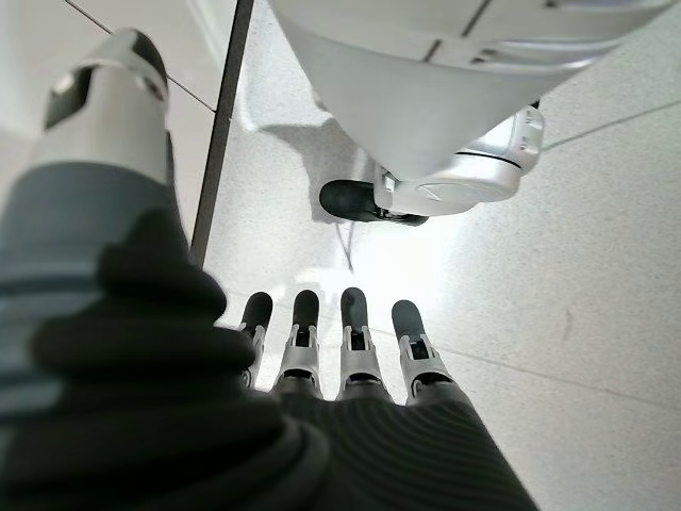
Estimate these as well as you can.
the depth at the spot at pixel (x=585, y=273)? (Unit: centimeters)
58.6cm from the camera.

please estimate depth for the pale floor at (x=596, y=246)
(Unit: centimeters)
About 58.2cm from the camera.

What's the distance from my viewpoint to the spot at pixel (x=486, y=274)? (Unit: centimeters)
Roughly 59.8cm from the viewpoint.

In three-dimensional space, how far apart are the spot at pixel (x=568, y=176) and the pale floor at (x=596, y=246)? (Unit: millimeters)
Roughly 127mm.

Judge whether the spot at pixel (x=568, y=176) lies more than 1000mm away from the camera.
Nope

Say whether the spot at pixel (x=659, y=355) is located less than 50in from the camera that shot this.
Yep

